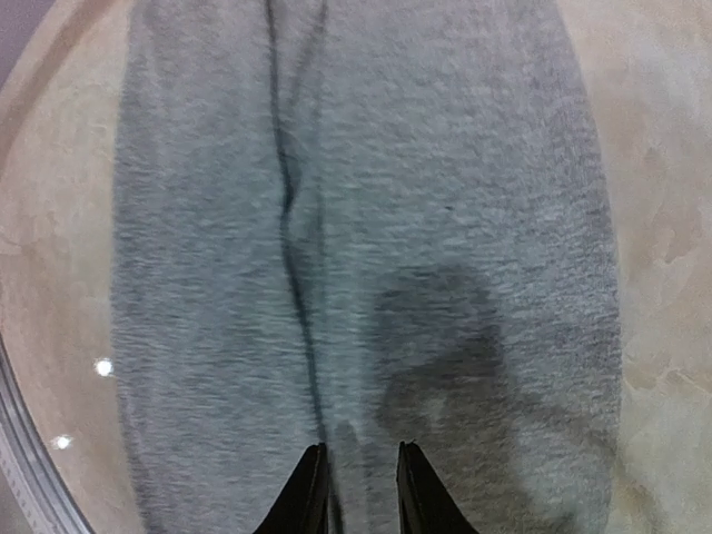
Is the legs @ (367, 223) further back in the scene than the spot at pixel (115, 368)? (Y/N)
N

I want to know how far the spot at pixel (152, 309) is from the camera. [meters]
0.156 m

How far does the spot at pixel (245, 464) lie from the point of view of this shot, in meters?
0.137 m

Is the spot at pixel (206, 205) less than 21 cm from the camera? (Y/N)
Y

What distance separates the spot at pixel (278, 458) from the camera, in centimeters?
13.2 cm

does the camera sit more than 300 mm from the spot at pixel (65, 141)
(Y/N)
N

